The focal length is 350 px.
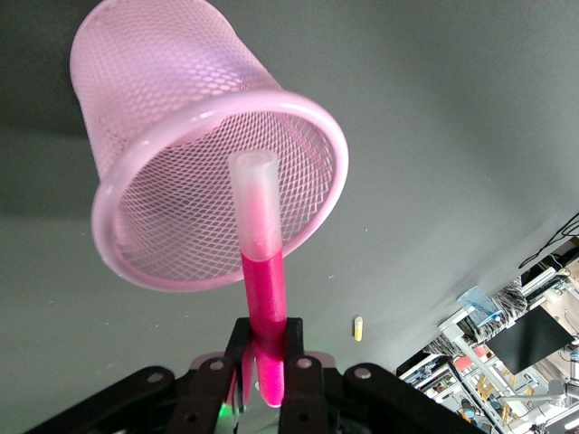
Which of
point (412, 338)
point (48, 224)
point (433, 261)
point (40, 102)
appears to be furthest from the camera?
point (412, 338)

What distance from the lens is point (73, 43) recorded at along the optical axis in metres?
0.144

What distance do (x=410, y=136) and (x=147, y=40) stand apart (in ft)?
0.821

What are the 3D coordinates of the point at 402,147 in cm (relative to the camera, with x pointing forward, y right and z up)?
(32.1, 10.1, 6.7)

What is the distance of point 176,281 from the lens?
0.464 feet

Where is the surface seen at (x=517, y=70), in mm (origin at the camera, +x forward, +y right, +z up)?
(320, 207, 139)

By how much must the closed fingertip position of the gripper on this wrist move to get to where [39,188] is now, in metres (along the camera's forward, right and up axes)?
(0.020, -0.124, 0.079)

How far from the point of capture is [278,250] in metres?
0.125

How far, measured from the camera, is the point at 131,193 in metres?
0.155

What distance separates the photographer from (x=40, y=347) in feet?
0.916

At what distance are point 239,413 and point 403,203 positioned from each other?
1.083ft

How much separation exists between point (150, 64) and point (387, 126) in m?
0.218

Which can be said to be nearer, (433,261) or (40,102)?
(40,102)

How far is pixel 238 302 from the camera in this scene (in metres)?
0.388

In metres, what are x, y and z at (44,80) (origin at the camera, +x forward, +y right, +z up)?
(0.151, -0.107, 0.061)

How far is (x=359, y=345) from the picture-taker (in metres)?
0.901

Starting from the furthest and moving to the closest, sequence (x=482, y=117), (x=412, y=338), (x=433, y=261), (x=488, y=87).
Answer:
(x=412, y=338) > (x=433, y=261) > (x=482, y=117) > (x=488, y=87)

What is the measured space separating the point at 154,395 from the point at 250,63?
11.3 cm

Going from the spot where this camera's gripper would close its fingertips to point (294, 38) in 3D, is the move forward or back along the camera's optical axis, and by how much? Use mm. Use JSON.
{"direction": "forward", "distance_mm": 28}

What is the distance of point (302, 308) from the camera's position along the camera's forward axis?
0.496 metres

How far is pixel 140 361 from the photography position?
377 millimetres

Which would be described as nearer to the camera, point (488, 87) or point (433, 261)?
point (488, 87)

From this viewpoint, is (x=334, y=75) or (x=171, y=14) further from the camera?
(x=334, y=75)

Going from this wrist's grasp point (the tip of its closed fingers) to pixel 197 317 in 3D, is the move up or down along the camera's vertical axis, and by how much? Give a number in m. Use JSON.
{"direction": "down", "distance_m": 0.040}

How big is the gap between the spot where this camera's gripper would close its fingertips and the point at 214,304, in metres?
0.215

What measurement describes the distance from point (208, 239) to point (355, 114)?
155mm

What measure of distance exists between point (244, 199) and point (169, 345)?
0.332 meters
